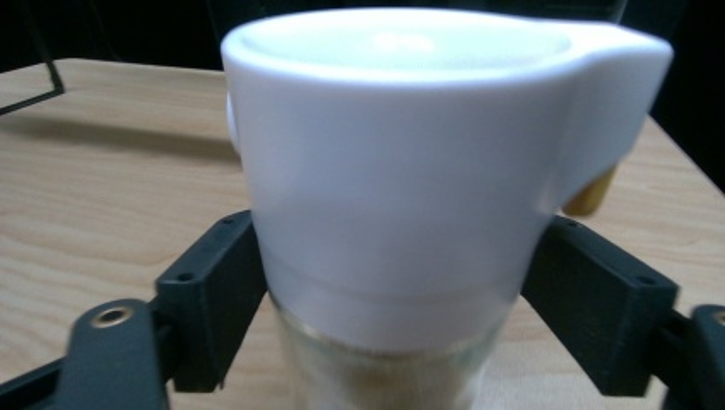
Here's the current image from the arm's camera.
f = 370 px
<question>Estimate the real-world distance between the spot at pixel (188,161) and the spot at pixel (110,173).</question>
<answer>Looks like 53 mm.</answer>
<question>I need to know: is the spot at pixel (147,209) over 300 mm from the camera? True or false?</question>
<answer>false</answer>
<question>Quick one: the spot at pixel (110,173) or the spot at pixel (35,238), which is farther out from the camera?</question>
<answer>The spot at pixel (110,173), it's more distant.</answer>
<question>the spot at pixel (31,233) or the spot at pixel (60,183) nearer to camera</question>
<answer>That would be the spot at pixel (31,233).</answer>
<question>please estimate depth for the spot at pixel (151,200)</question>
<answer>It's 237 mm away.</answer>
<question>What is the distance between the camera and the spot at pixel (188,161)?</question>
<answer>It's 280 mm away.</answer>
